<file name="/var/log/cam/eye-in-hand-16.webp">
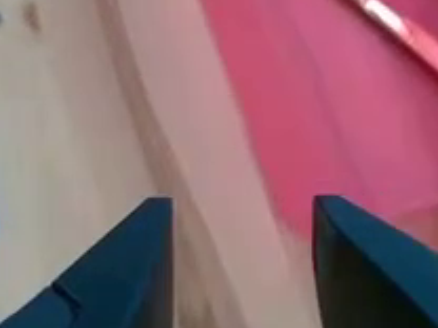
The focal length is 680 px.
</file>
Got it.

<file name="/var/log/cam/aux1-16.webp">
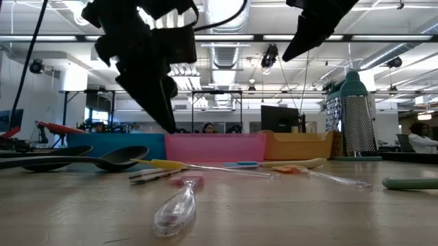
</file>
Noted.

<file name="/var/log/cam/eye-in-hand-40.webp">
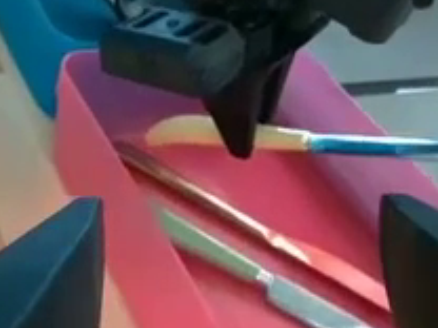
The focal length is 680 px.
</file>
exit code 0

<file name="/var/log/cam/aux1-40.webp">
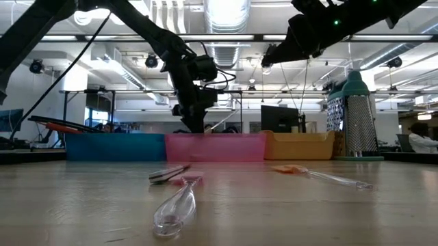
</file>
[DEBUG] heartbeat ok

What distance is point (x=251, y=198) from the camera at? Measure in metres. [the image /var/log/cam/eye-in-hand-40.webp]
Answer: 0.447
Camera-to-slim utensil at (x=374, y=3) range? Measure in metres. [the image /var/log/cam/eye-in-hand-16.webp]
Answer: 0.404
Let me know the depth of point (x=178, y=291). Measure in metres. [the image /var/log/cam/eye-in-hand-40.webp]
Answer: 0.303
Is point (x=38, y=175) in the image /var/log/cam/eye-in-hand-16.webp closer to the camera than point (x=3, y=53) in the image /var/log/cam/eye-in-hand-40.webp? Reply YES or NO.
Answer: YES.
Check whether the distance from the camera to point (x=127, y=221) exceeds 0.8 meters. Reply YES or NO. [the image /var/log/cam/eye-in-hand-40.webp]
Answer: NO.
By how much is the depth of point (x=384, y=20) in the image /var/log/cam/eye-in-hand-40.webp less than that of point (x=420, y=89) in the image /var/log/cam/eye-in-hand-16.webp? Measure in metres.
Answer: 0.102
